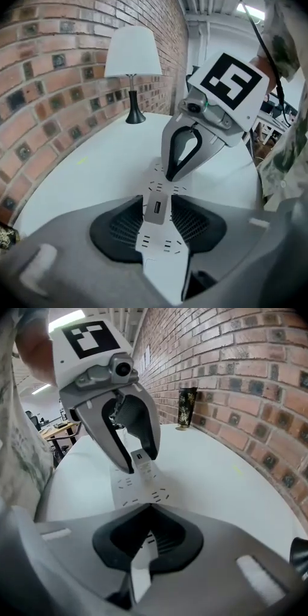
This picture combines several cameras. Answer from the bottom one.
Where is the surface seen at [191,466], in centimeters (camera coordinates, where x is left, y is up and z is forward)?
(-9.4, -1.3, 21.8)

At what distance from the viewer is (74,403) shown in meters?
0.067

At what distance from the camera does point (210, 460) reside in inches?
9.46

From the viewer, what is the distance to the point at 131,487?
142mm

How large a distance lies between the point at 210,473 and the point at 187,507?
0.363ft

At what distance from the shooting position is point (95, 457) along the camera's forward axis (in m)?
0.247

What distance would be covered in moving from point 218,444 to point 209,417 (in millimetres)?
140

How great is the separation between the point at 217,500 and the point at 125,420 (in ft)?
0.717

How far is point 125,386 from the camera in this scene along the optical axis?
9.6 centimetres

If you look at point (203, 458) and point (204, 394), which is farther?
point (204, 394)

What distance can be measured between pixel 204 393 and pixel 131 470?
469mm

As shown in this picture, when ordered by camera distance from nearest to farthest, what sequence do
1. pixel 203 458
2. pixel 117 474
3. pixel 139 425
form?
1. pixel 139 425
2. pixel 117 474
3. pixel 203 458

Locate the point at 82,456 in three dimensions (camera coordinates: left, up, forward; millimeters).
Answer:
(232, 17, 249)

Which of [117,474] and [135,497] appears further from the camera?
[117,474]

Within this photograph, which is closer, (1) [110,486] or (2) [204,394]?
(1) [110,486]

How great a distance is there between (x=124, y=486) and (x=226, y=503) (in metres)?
0.192

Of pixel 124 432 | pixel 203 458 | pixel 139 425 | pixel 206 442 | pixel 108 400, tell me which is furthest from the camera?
pixel 124 432

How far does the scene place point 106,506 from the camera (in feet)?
0.451

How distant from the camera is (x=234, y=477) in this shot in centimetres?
18.6

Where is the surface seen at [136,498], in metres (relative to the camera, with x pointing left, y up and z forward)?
(0.026, -0.056, 0.134)

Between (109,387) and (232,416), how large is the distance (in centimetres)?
37.5

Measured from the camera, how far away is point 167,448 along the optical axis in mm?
285

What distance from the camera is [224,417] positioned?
0.274 m
